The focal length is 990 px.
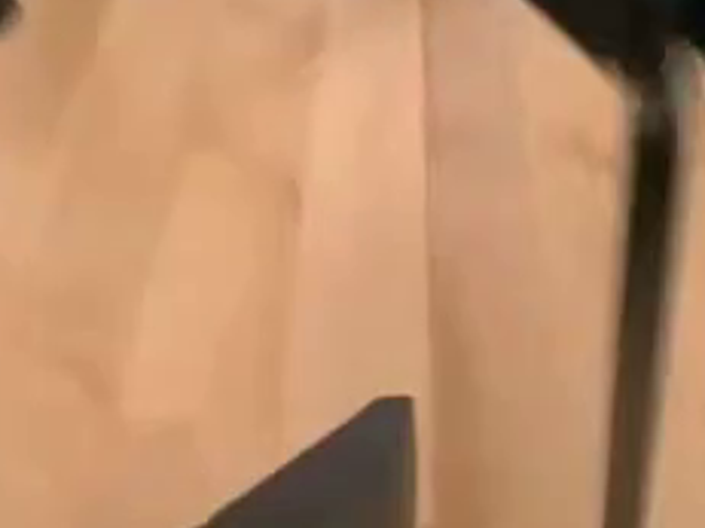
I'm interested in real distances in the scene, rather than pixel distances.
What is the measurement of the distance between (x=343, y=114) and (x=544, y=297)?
12.6cm

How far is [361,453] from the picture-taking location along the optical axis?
88 mm

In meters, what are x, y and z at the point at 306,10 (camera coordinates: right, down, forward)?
(-0.019, -0.120, 0.480)

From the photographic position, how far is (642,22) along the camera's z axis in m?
0.09

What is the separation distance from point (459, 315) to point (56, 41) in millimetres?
220

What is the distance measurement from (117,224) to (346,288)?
0.272 feet

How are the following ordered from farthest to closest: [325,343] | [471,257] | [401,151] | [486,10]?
[486,10] > [401,151] > [471,257] > [325,343]

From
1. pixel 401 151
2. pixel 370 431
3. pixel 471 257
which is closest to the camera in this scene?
pixel 370 431

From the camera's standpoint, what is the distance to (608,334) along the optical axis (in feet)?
1.10

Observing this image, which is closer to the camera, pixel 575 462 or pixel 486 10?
pixel 575 462

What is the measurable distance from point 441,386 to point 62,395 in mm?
111

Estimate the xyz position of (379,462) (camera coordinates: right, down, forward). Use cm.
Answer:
(0.3, 1.7, 8.5)

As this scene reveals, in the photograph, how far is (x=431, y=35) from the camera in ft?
1.56

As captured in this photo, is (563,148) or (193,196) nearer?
(193,196)

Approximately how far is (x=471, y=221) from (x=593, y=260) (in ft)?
0.16

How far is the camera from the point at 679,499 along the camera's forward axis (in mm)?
287

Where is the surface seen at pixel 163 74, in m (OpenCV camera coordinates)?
(-0.076, -0.078, 0.429)

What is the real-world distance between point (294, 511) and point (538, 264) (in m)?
0.29

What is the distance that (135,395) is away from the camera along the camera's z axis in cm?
30.4

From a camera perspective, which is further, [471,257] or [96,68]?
[96,68]

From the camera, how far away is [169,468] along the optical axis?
28.6cm

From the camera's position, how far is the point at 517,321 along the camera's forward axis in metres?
0.34

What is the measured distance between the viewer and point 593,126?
0.43 meters
